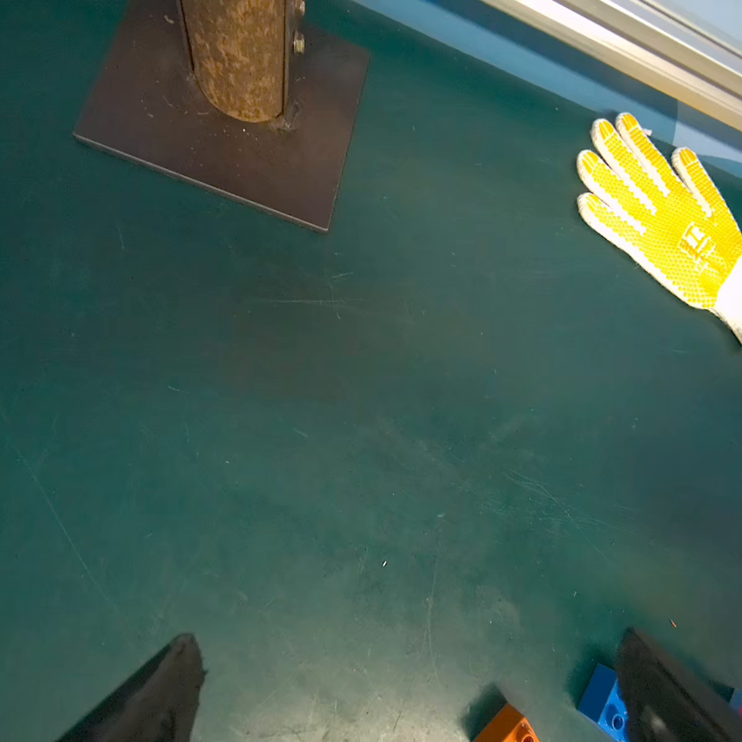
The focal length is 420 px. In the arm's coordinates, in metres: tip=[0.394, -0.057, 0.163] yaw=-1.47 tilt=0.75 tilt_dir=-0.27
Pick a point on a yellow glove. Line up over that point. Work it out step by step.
Yellow glove: pixel (669, 222)
Going straight down, the gripper lands at: (324, 546)
Error right in the picture ≈ 0.284 m
Error up in the picture ≈ 0.241 m
Picture right, in the arm's axes = (cos(yaw), sin(yaw)) = (cos(-1.47), sin(-1.47)) = (0.101, -0.995)
Picture up, in the arm's axes = (-sin(yaw), cos(yaw)) = (0.995, 0.101)
Move = error right · picture right + error up · picture up = 0.284 · (0.101, -0.995) + 0.241 · (0.995, 0.101) = (0.268, -0.258) m
Goal = tip + move = (0.394, -0.057) + (0.268, -0.258) = (0.662, -0.315) m
Distance to move = √(0.268² + (-0.258)²) = 0.372 m
Already lined up (within 0.02 m)? 0.372 ≥ 0.02, so no
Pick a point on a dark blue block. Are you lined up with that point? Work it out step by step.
Dark blue block: pixel (603, 707)
Going straight down, the gripper lands at: (324, 546)
Error right in the picture ≈ 0.170 m
Error up in the picture ≈ -0.092 m
Picture right, in the arm's axes = (cos(yaw), sin(yaw)) = (cos(-1.47), sin(-1.47)) = (0.101, -0.995)
Picture up, in the arm's axes = (-sin(yaw), cos(yaw)) = (0.995, 0.101)
Move = error right · picture right + error up · picture up = 0.170 · (0.101, -0.995) + (-0.092) · (0.995, 0.101) = (-0.074, -0.178) m
Goal = tip + move = (0.394, -0.057) + (-0.074, -0.178) = (0.320, -0.235) m
Distance to move = √((-0.074)² + (-0.178)²) = 0.193 m
Lined up (within 0.02 m)? 0.193 ≥ 0.02, so no
